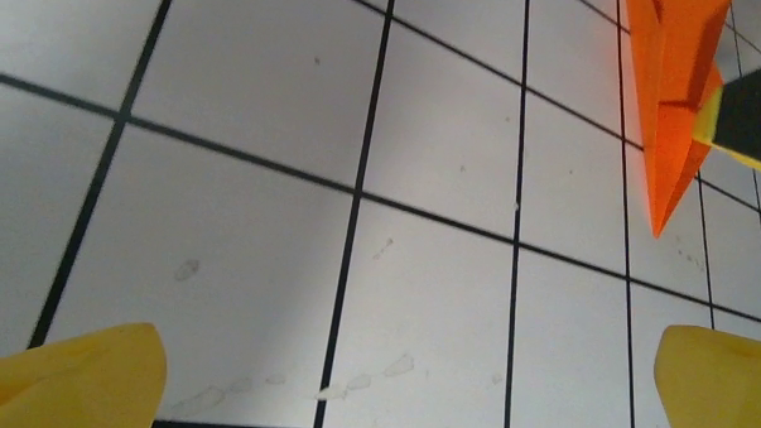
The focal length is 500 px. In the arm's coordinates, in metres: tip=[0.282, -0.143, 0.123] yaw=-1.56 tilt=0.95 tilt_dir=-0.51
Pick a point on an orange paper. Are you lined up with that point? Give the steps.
Orange paper: pixel (677, 20)
Spot straight below the gripper: (232, 342)
Offset right in the picture ≈ 0.314 m
Offset up in the picture ≈ 0.239 m
Picture right, in the arm's axes = (cos(yaw), sin(yaw)) = (cos(-1.56), sin(-1.56)) = (0.011, -1.000)
Picture up, in the arm's axes = (-sin(yaw), cos(yaw)) = (1.000, 0.011)
Move = offset right × picture right + offset up × picture up = 0.314 × (0.011, -1.000) + 0.239 × (1.000, 0.011) = (0.242, -0.311) m
Target = tip + move = (0.282, -0.143) + (0.242, -0.311) = (0.524, -0.454) m
Length of the move = √(0.242² + (-0.311)²) = 0.394 m
Lined up (within 0.02 m)? 0.394 ≥ 0.02, so no
